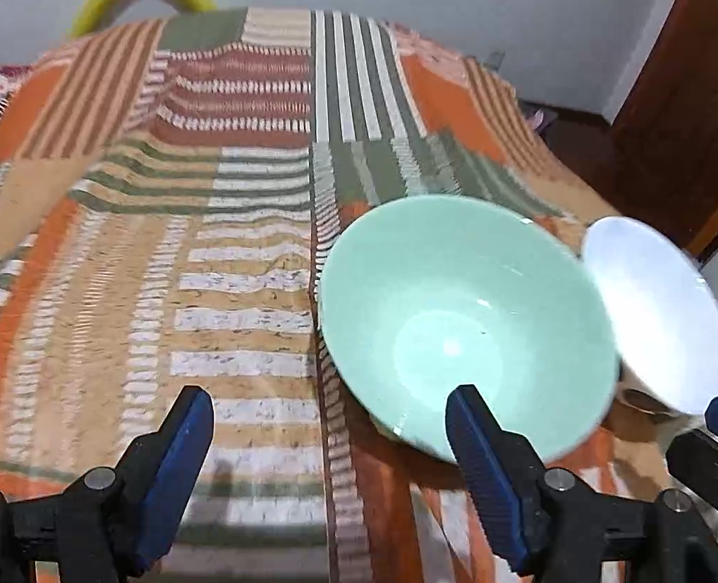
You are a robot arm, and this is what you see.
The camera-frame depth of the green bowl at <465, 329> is 23.1 cm.
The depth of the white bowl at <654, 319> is 26.6 cm.
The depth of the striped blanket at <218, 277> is 23.2 cm.
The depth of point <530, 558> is 6.2 cm.
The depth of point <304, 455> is 18.9 cm.
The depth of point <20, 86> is 39.8 cm.
